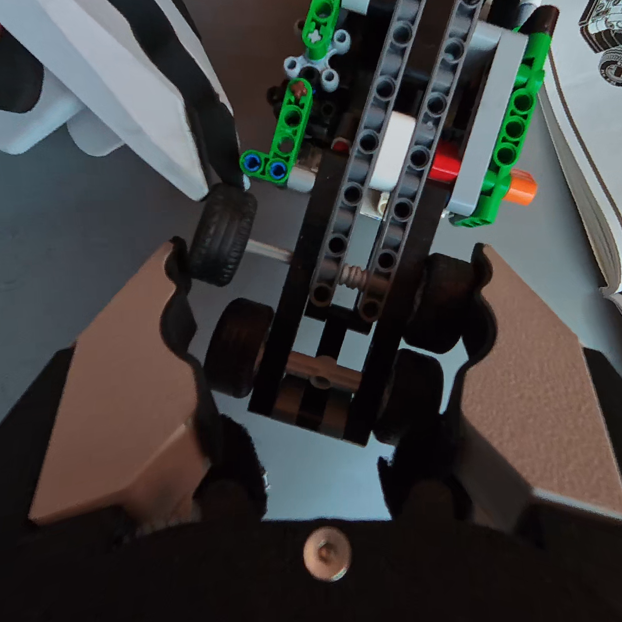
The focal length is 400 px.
Prompt: The spot at pixel column 59, row 38 vs the spot at pixel column 443, row 438, which is nearer the lens?
Response: the spot at pixel column 59, row 38

Prompt: For the spot at pixel column 277, row 220 and the spot at pixel column 374, row 420, whose distance to the camera is larger?
Response: the spot at pixel column 277, row 220

Prompt: Which of the spot at pixel column 318, row 79 or the spot at pixel column 4, row 472 is the shorter distance from the camera?
Response: the spot at pixel column 4, row 472

Prompt: Taking 50cm as the threshold, is the spot at pixel column 529, row 137 beyond it from the camera? Write 1 for yes and 0 for no.
Response: 0

